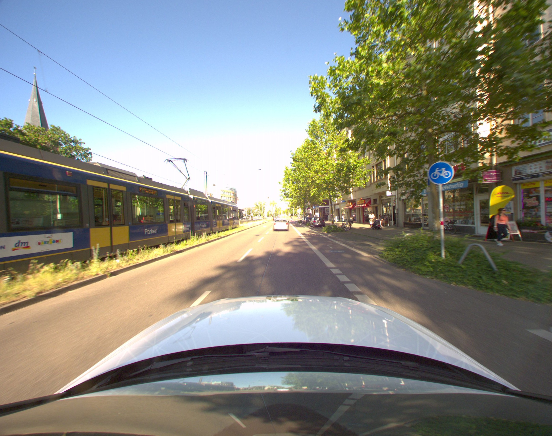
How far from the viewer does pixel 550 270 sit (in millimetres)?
4056

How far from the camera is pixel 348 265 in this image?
672 cm

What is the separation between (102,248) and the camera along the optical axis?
652 centimetres

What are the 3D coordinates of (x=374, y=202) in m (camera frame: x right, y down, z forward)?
(11.71, -1.78, 25.54)

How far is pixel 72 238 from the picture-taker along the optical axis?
5761 millimetres

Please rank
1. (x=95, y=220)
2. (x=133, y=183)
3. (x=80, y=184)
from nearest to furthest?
(x=80, y=184)
(x=95, y=220)
(x=133, y=183)

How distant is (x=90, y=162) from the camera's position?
6.76 meters

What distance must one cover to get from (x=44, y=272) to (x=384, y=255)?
31.2ft

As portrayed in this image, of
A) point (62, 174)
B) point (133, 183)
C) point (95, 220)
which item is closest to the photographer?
point (62, 174)

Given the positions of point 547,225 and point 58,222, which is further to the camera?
point 547,225

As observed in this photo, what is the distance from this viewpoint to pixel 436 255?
5.82m

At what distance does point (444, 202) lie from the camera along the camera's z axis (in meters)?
14.5

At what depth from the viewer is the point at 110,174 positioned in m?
7.48

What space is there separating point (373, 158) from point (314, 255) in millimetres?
4271

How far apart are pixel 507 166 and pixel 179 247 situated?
16.5 meters

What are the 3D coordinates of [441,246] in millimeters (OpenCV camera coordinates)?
(4680, 841, 5985)

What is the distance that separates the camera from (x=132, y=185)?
27.1ft

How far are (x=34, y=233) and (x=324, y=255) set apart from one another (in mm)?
8459

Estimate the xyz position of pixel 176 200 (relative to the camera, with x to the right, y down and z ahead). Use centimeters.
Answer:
(-580, -89, 1159)

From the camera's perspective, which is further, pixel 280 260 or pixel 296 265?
pixel 280 260

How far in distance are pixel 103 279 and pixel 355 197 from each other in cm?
3124

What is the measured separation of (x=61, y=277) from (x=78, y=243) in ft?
5.25

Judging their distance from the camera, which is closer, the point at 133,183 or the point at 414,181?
the point at 414,181
